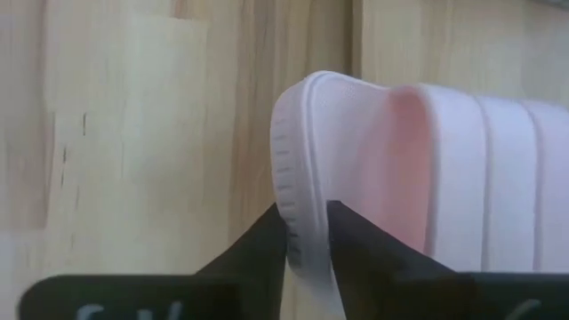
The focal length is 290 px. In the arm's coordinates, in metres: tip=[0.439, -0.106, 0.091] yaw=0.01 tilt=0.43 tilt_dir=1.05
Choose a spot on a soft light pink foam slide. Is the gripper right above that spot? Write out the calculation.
Soft light pink foam slide: pixel (418, 169)
Going straight down, the gripper lands at: (310, 210)
Offset right in the image ≈ 0.047 m
Offset up in the image ≈ 0.016 m
Image right, in the arm's axes = (cos(yaw), sin(yaw)) = (cos(0.01), sin(0.01)) = (1.000, 0.010)
Image up, in the arm's axes = (-sin(yaw), cos(yaw)) = (-0.010, 1.000)
Move = offset right × image right + offset up × image up = 0.047 × (1.000, 0.010) + 0.016 × (-0.010, 1.000) = (0.047, 0.016) m
New position = tip + move = (0.439, -0.106) + (0.047, 0.016) = (0.486, -0.090) m
Length of the move = √(0.047² + 0.016²) = 0.050 m
Lined up (within 0.02 m)? 0.050 ≥ 0.02, so no
